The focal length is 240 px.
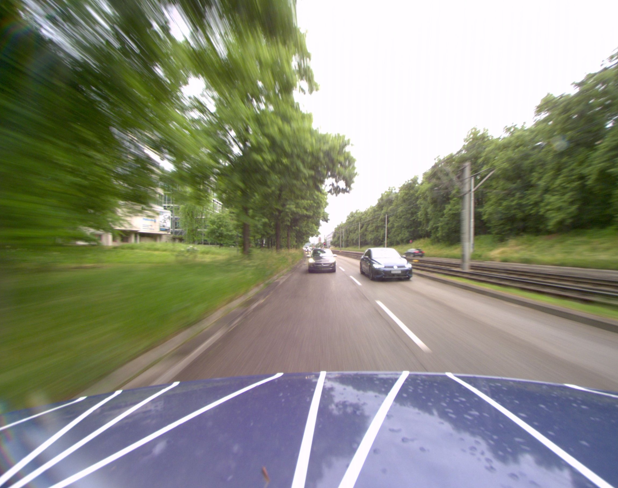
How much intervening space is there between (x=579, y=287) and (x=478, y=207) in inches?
1219

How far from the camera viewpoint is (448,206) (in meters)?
37.5

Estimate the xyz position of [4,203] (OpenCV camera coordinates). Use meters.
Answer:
(-2.87, -0.38, 2.53)

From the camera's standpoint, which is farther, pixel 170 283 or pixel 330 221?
pixel 330 221

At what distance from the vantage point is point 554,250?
2122 cm

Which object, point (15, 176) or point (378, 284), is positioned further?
point (378, 284)

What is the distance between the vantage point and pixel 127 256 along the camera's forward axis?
25.7 metres

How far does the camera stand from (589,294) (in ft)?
25.8

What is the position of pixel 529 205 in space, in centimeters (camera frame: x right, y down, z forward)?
(2543, -437, 2669)

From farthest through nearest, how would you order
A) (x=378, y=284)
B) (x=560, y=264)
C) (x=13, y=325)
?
1. (x=560, y=264)
2. (x=378, y=284)
3. (x=13, y=325)

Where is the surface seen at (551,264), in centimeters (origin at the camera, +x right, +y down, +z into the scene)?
(2100, 178, 1977)

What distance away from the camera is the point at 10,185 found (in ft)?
9.31

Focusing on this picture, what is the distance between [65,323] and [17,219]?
59.3 inches

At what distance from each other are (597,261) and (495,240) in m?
14.3

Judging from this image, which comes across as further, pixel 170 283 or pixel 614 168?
pixel 614 168

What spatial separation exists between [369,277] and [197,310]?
8520 millimetres

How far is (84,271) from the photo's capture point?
1645 centimetres

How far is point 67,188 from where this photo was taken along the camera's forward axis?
5.08 metres

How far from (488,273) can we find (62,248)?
17.9 meters

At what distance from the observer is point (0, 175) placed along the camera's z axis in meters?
2.53

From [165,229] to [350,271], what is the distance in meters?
44.9

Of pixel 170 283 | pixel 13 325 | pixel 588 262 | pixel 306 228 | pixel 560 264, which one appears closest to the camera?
pixel 13 325

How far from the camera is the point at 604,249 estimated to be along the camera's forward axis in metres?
17.7
